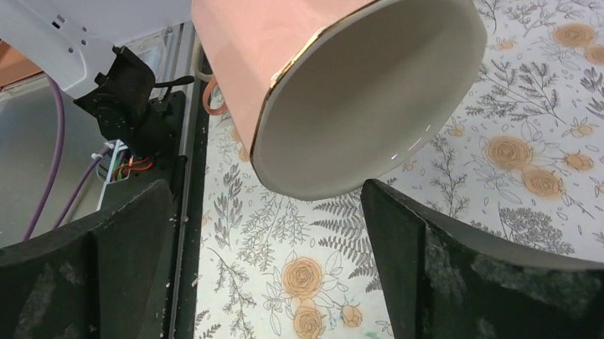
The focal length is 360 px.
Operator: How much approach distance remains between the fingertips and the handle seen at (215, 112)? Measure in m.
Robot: 0.272 m
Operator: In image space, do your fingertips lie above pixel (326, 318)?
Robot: yes
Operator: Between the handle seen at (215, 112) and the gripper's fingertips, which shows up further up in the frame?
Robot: the handle seen at (215, 112)
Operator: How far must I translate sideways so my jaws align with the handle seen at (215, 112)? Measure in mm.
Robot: 71 mm to the left
